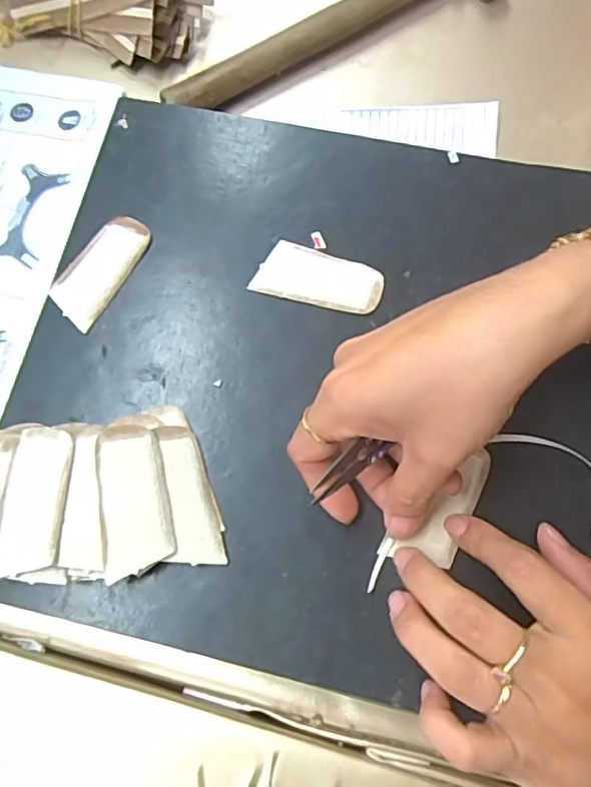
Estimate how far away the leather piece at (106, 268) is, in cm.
32.5
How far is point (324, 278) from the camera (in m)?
0.318
